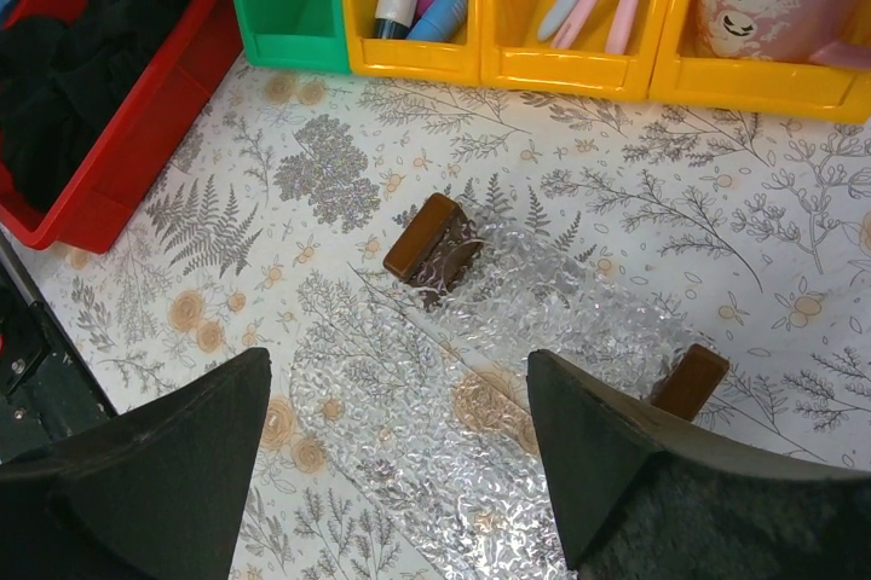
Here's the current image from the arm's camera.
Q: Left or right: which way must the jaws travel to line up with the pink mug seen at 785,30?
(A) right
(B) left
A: A
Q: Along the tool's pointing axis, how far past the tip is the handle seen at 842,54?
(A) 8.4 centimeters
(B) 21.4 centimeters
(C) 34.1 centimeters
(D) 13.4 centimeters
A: B
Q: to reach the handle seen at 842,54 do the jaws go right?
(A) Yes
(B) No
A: A
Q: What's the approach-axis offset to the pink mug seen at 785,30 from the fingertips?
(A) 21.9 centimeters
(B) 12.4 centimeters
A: A
